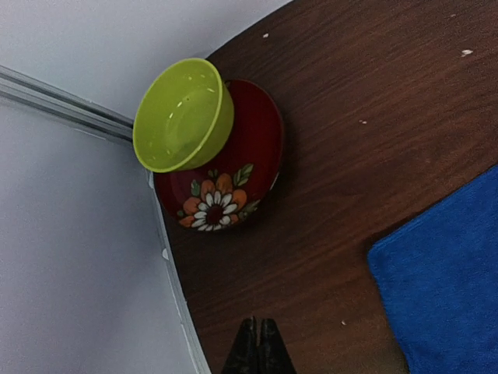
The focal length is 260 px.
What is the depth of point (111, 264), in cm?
26.4
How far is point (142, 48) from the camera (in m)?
0.263
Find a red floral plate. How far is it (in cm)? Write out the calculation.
Location: (210, 198)
Edge pixels: (180, 223), (274, 103)
Size in pixels = √((274 - 180)² + (223 - 103)²) = 152 px
Real size ≈ 14.5 cm
Distance = focal length · real size / size in pixels = 260 · 14.5 / 152 = 24.8 cm
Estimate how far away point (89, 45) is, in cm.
22.7
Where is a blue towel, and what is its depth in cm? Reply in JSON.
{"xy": [434, 268], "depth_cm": 15.6}
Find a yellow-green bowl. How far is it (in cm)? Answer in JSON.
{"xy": [184, 120], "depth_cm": 26.8}
